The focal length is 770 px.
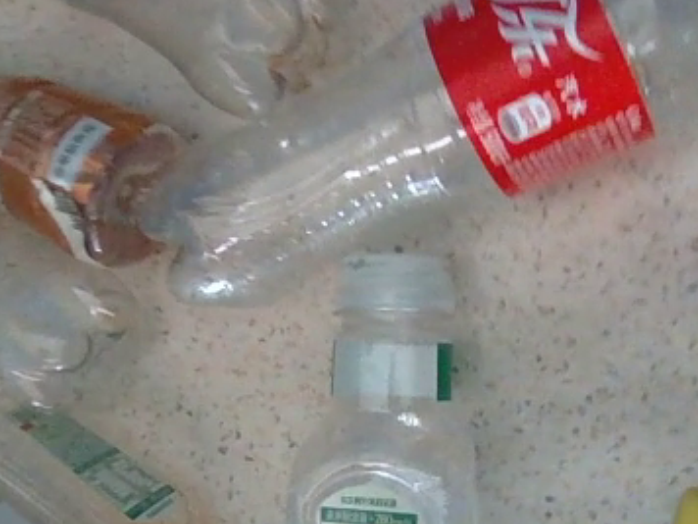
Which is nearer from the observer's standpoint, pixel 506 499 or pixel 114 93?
pixel 506 499

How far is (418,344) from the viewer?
9.69 inches

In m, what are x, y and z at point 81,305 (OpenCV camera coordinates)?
(-0.102, 0.016, 0.287)

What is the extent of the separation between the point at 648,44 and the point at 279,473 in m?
0.203

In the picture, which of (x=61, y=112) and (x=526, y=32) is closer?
(x=526, y=32)

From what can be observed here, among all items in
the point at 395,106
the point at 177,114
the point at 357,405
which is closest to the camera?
the point at 395,106

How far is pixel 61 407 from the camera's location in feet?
0.973

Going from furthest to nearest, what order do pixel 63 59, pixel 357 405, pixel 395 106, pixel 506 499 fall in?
pixel 63 59
pixel 506 499
pixel 357 405
pixel 395 106

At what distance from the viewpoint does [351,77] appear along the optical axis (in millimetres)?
239

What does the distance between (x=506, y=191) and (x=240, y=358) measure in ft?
0.444

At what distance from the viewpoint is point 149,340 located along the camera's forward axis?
32.7 centimetres

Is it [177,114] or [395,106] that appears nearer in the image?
[395,106]

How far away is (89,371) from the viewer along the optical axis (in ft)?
0.953

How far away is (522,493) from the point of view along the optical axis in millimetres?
268

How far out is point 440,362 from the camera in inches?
9.67

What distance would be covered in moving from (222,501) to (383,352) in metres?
0.114

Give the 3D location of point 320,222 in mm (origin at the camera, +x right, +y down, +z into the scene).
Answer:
(-10, -13, 254)

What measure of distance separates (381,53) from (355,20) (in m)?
0.065

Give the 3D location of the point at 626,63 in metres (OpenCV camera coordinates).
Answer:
(0.071, -0.051, 0.199)

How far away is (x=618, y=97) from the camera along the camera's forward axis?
0.666 ft

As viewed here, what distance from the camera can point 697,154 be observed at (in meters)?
0.248

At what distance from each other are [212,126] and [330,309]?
91 millimetres

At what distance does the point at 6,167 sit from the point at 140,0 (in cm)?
7.9
